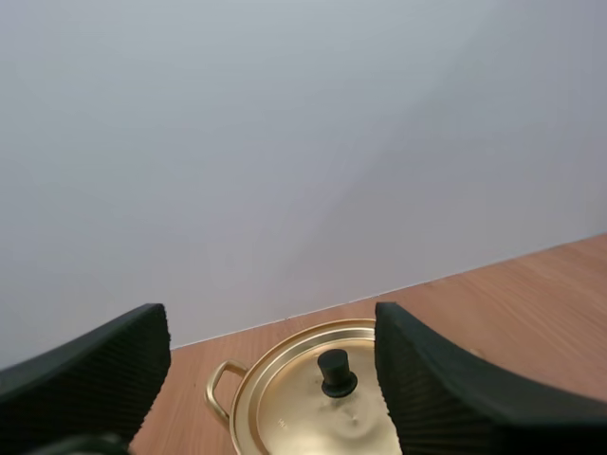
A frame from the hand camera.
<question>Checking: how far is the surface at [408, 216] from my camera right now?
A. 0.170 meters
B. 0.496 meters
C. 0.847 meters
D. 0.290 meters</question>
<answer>B</answer>
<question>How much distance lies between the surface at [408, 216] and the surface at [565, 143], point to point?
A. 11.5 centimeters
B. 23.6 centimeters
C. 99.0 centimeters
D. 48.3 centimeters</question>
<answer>B</answer>
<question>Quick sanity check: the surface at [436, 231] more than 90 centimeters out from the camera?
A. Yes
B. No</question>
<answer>B</answer>
